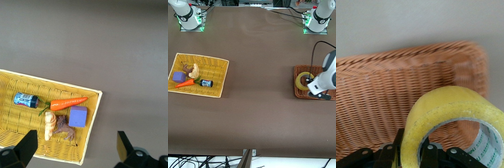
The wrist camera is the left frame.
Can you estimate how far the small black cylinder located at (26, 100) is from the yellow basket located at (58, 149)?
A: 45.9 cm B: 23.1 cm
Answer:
B
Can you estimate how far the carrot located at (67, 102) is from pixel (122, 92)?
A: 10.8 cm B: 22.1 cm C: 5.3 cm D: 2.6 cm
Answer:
B
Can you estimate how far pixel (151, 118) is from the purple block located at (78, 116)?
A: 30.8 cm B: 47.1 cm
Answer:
A
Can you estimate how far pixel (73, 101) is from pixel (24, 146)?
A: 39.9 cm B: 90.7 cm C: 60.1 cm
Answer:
A
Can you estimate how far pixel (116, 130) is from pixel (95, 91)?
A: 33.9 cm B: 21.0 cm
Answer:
B
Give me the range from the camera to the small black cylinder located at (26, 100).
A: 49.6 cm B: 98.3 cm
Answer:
A
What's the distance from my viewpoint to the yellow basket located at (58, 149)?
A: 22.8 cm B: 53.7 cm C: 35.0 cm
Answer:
B
